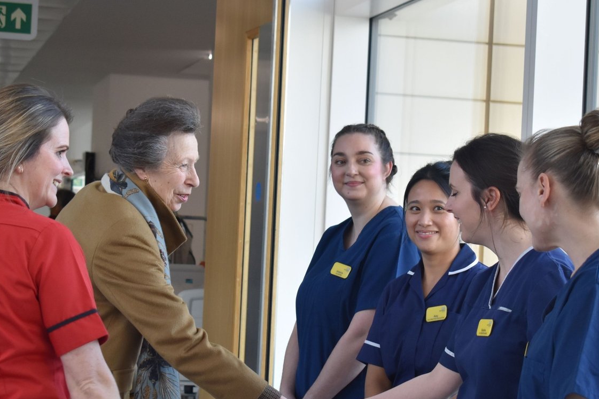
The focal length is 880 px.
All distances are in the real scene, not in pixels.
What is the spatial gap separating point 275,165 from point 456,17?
0.99 meters

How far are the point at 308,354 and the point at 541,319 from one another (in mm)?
1228

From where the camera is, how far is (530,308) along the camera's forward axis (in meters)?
1.84

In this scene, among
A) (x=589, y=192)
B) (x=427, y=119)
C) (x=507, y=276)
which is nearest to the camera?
(x=589, y=192)

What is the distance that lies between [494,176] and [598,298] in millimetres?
595

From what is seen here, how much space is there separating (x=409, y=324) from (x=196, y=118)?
2.74 feet

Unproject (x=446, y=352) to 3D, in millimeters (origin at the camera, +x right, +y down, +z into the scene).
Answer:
(368, 384, 2202)

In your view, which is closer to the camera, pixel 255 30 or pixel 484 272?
pixel 484 272

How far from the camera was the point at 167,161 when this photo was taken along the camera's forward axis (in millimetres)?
2343

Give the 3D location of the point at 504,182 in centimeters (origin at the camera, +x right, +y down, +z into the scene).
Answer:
(48, -4, 208)

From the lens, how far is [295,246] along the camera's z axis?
3.84m

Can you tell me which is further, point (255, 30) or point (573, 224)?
point (255, 30)

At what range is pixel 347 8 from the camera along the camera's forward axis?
386 centimetres

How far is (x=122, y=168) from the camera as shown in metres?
2.31

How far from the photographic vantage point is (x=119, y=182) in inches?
88.3

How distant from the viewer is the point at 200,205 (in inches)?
412

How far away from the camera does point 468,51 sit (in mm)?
3272

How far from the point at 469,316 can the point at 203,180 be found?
27.0ft

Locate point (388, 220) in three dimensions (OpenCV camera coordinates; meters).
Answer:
(0.28, 0.07, 2.82)

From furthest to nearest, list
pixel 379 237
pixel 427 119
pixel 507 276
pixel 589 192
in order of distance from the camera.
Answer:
pixel 427 119
pixel 379 237
pixel 507 276
pixel 589 192

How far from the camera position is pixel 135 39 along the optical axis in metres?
9.44

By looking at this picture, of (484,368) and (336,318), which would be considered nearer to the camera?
(484,368)

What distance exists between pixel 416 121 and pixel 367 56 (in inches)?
19.6
